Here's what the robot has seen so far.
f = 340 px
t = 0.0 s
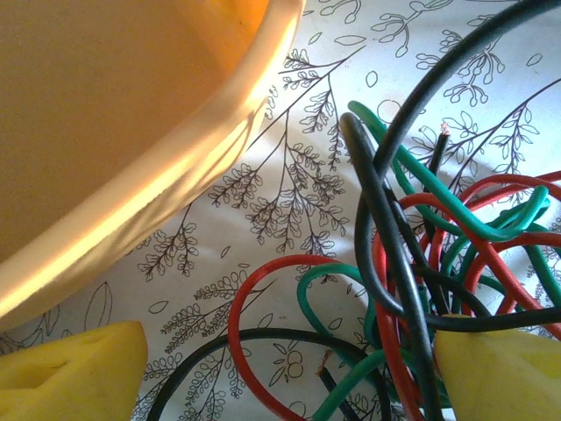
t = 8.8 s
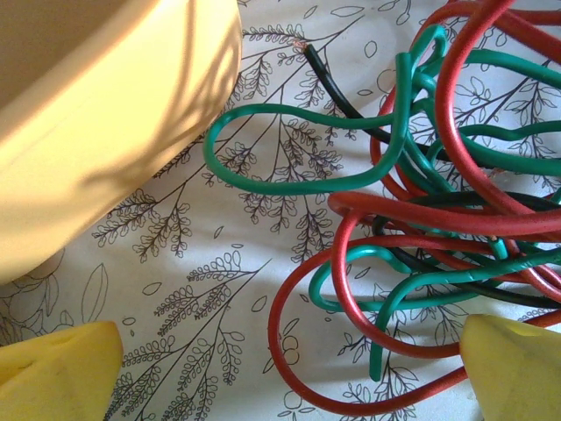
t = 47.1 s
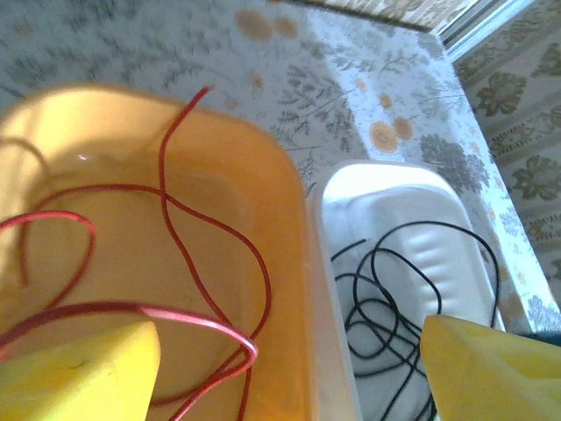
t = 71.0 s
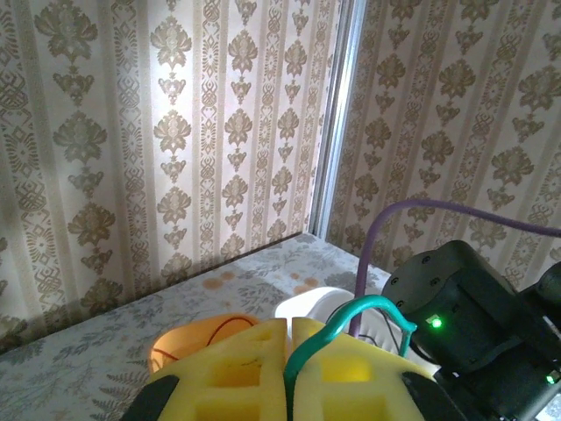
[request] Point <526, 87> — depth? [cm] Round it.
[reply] 58 centimeters
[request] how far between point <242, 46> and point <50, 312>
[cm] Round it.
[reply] 54 centimeters
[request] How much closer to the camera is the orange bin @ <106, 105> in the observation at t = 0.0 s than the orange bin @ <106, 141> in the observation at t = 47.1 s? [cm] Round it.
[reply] 9 centimeters
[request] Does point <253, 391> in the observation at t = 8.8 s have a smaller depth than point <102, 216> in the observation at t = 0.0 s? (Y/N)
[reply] N
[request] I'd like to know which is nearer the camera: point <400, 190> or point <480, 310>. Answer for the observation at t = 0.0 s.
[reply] point <480, 310>
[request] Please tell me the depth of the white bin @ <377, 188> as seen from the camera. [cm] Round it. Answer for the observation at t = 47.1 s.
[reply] 31 centimeters
